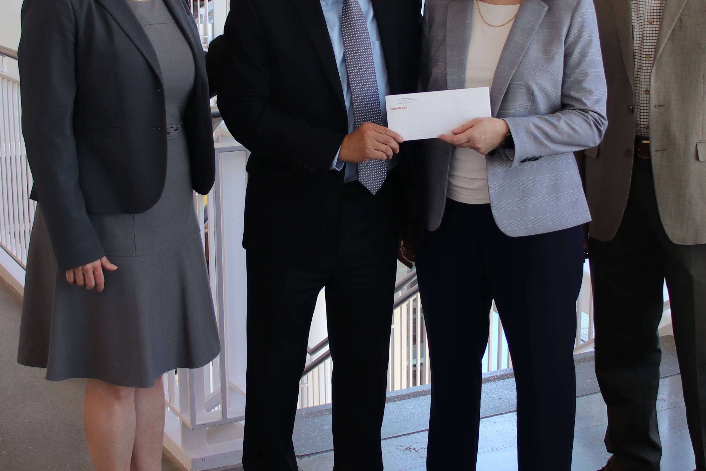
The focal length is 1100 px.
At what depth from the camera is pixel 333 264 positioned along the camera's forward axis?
2608mm

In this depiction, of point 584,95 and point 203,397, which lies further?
point 203,397

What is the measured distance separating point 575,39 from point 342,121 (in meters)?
0.59

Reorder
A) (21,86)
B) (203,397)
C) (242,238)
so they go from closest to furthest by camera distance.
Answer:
(21,86)
(242,238)
(203,397)

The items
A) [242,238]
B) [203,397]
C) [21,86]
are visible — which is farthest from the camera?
[203,397]

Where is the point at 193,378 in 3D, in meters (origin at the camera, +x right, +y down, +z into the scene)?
(-0.48, 0.43, 3.34)

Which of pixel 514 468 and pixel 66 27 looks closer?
pixel 66 27

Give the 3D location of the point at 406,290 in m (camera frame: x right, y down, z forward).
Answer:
(0.27, 0.27, 5.58)

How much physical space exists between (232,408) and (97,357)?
0.98m

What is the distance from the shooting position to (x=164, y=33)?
2494mm

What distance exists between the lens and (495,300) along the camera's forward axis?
281cm

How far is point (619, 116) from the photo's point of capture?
2902mm

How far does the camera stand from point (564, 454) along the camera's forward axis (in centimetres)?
278

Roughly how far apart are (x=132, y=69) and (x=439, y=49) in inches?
28.7

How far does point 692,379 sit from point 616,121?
2.36 ft

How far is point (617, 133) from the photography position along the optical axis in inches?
115

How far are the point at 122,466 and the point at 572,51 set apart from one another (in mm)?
1463

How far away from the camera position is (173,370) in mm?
3268

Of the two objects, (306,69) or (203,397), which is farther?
(203,397)

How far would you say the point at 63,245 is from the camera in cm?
240

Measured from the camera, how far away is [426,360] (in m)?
7.30

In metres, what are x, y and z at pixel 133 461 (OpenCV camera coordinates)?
(-0.55, 0.57, 2.80)

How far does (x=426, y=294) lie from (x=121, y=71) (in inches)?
36.8
